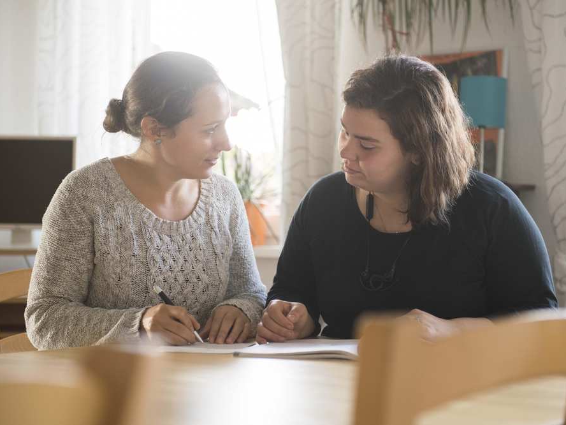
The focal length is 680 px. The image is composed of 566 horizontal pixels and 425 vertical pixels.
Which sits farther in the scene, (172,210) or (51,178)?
(51,178)

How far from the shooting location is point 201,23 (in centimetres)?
374

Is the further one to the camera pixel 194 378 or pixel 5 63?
pixel 5 63

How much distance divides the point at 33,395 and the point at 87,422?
0.04 metres

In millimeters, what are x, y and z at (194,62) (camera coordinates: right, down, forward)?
(-218, -366, 1664)

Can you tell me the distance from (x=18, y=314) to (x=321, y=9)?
6.63 feet

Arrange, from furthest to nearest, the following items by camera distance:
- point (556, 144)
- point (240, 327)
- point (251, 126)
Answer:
point (251, 126) > point (556, 144) > point (240, 327)

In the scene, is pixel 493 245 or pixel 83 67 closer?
pixel 493 245

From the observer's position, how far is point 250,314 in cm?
152

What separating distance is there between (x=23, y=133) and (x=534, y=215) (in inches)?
107

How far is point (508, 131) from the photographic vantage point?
313cm

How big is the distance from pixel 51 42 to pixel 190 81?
7.76 feet

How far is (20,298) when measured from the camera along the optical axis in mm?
3022

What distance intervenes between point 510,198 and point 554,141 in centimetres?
155

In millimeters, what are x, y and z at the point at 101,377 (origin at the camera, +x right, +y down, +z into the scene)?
(-111, 101, 419)

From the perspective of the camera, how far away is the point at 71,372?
16.7 inches

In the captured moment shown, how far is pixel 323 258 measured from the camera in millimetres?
1581

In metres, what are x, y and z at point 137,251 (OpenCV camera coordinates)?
(-0.34, 0.09, 1.58)

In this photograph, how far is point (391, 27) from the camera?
3.22 m

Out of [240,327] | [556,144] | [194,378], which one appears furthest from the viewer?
[556,144]

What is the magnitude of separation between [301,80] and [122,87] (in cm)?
99

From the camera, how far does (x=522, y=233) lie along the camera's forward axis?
4.67 ft

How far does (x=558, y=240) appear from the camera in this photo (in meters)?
2.86
